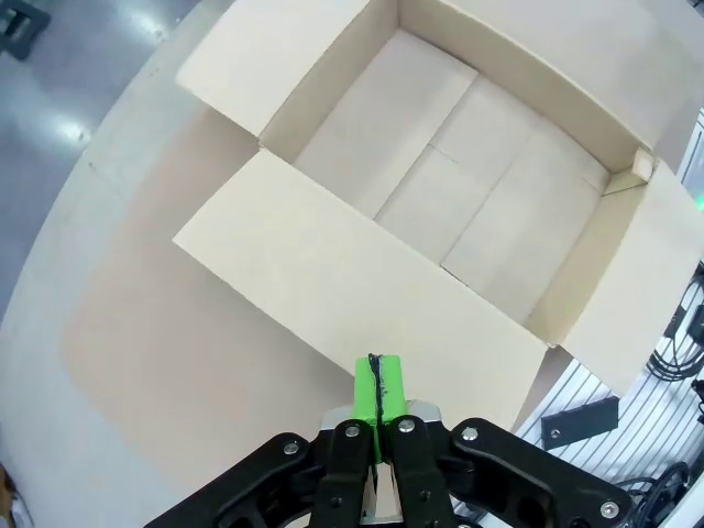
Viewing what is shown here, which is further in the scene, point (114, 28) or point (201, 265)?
point (114, 28)

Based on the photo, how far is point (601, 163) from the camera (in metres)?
0.435

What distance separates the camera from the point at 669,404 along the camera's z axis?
0.546 m

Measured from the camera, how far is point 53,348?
1.493 m

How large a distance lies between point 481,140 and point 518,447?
0.431 metres

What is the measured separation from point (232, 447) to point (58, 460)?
72.20 inches

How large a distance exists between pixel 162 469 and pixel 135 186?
1.304 metres

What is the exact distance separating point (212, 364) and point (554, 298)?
1.390 ft

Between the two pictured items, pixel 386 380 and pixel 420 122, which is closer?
pixel 386 380

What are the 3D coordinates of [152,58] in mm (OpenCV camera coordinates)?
(-894, -953, 1479)

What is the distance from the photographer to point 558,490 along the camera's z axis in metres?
0.075

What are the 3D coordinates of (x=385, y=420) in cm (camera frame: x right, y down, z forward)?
(1.1, 4.7, 11.8)

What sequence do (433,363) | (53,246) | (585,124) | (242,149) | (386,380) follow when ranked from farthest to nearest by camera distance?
(53,246) → (242,149) → (585,124) → (433,363) → (386,380)

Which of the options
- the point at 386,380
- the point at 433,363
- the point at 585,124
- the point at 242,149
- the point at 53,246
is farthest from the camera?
the point at 53,246

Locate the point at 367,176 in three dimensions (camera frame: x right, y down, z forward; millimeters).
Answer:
(22, -109, 464)

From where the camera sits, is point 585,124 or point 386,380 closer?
point 386,380

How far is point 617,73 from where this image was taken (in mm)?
319

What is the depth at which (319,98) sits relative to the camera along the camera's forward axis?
1.385 ft

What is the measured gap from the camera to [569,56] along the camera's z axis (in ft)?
1.105

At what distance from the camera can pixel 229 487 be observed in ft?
0.282

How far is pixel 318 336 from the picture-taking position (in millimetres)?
310

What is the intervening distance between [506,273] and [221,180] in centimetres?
37.2

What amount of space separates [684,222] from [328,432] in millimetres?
451
